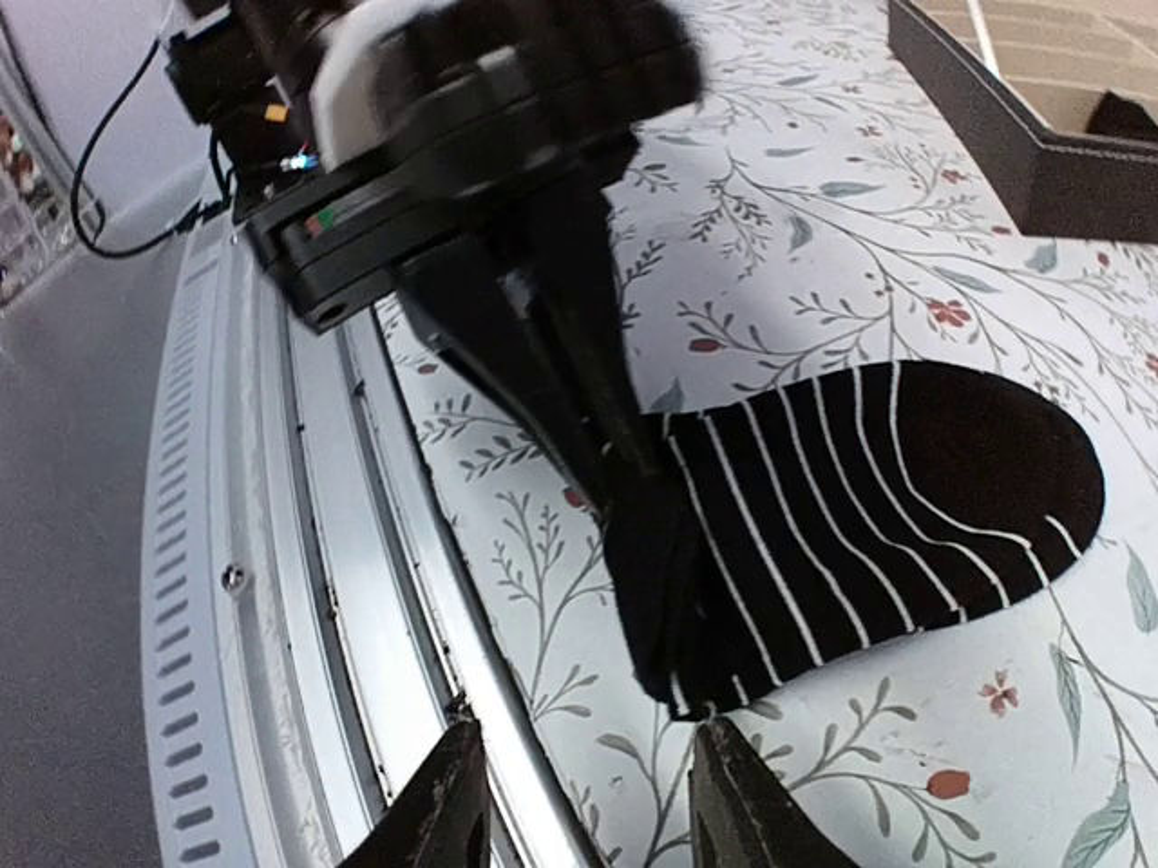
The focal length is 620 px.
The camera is 15 centimetres above the table.
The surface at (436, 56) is 13 centimetres above the table.
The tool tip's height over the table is 5 centimetres.
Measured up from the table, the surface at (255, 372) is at 0 centimetres.
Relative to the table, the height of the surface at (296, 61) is 12 centimetres.
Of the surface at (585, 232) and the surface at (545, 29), the surface at (545, 29) is higher.
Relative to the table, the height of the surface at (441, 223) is 9 centimetres.
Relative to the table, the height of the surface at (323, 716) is 0 centimetres.
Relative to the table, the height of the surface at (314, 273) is 9 centimetres.
